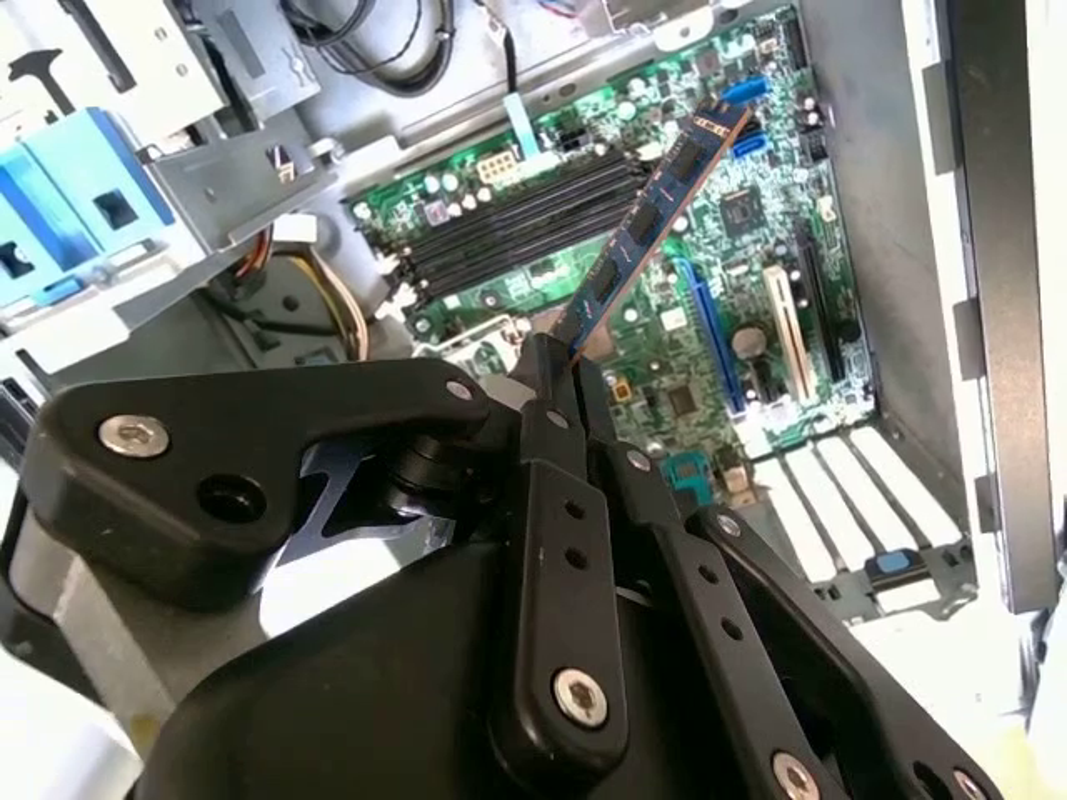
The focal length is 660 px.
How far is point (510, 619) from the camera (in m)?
0.07
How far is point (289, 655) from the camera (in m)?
0.06
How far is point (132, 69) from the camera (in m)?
0.20
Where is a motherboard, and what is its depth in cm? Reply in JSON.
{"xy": [731, 354], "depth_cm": 39.4}
